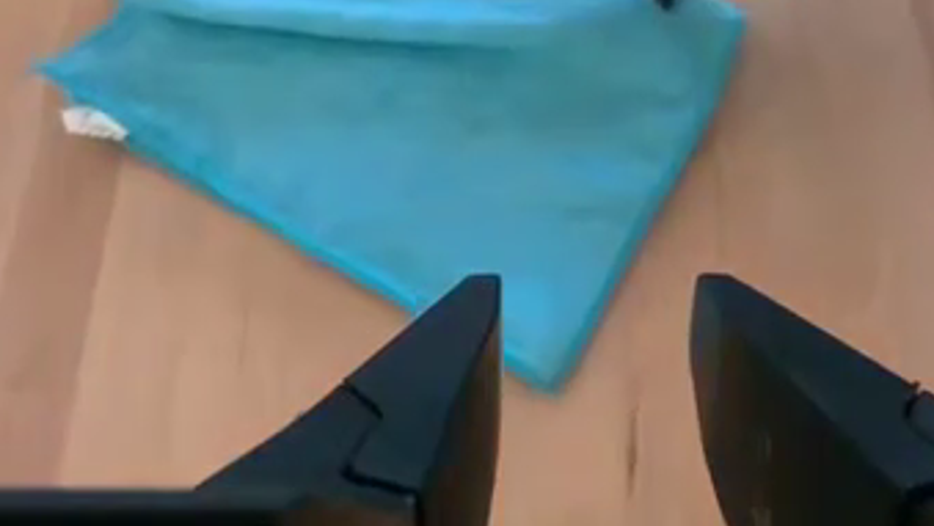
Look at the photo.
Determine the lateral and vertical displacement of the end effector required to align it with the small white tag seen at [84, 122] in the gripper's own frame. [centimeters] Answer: 22 centimeters to the left, 7 centimeters down
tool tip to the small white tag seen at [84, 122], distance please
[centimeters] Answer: 40 centimeters
